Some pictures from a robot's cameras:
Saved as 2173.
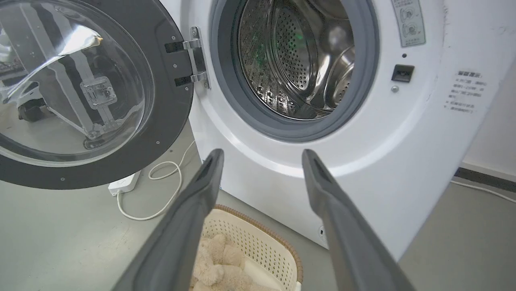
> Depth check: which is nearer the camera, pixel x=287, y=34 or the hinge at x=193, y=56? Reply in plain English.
Between the hinge at x=193, y=56 and pixel x=287, y=34, the nearer to the camera turns out to be the hinge at x=193, y=56.
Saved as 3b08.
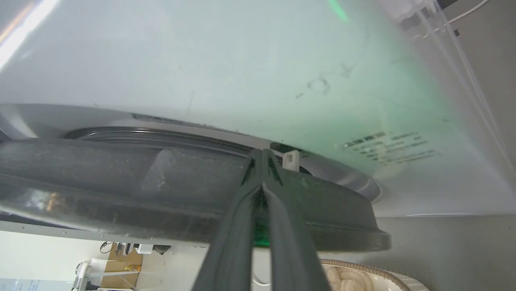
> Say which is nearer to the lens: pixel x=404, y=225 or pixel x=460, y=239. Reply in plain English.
Measured from the camera, the closer of pixel x=404, y=225 and pixel x=460, y=239 is pixel x=460, y=239.
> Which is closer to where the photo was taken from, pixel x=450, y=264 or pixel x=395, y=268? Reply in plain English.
For pixel x=450, y=264 versus pixel x=395, y=268, closer to the camera is pixel x=450, y=264.
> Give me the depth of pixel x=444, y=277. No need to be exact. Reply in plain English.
Relative to the camera, pixel x=444, y=277 sits at a depth of 15 inches.
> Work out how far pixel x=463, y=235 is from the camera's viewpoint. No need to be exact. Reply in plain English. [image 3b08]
Along the camera's viewing axis, pixel x=463, y=235 is 15 inches out.
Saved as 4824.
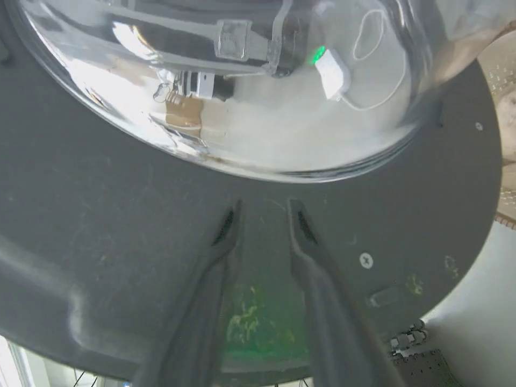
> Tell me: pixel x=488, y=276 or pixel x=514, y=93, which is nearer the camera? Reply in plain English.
In the depth comparison of pixel x=488, y=276 and pixel x=514, y=93, the closer one is pixel x=514, y=93.
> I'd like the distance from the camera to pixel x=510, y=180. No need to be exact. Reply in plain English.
Seen from the camera, pixel x=510, y=180 lies at a depth of 15 inches.
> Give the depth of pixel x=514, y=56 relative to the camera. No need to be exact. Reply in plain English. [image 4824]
Pixel x=514, y=56 lies at roughly 14 inches from the camera.
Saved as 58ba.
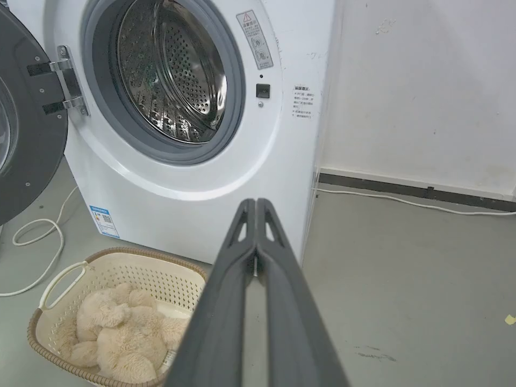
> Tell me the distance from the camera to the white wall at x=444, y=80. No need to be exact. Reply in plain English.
The depth at the white wall at x=444, y=80 is 30 inches.
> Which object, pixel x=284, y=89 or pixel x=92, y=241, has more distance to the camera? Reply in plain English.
Given pixel x=284, y=89 and pixel x=92, y=241, the farther one from the lens is pixel x=92, y=241.
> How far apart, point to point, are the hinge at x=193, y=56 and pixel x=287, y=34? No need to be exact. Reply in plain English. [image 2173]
From the hinge at x=193, y=56 to pixel x=287, y=34 it is 15 inches.
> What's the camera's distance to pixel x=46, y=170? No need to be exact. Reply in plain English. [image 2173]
Pixel x=46, y=170 sits 15 inches from the camera.
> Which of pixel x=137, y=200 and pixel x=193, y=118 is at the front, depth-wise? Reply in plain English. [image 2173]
Pixel x=137, y=200 and pixel x=193, y=118 differ in depth, and the closer of them is pixel x=193, y=118.
